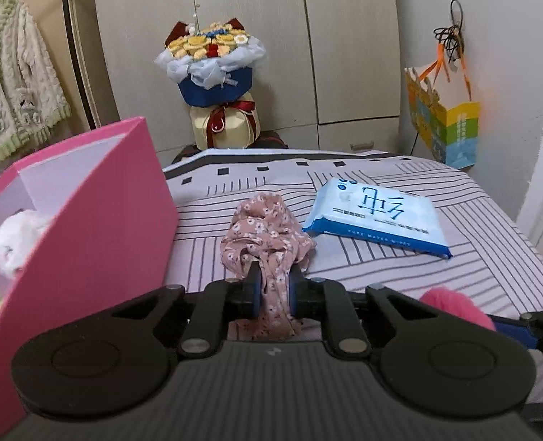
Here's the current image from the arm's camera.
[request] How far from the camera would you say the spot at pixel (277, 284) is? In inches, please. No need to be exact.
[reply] 5 inches or so.
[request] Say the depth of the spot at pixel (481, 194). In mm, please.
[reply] Approximately 256 millimetres.
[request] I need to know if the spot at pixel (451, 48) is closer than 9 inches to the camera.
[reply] no
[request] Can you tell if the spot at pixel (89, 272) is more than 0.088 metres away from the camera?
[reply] yes
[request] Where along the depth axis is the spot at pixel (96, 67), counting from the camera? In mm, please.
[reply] 818 millimetres, roughly.
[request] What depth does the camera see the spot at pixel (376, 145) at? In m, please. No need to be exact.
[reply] Depth: 1.00 metres.
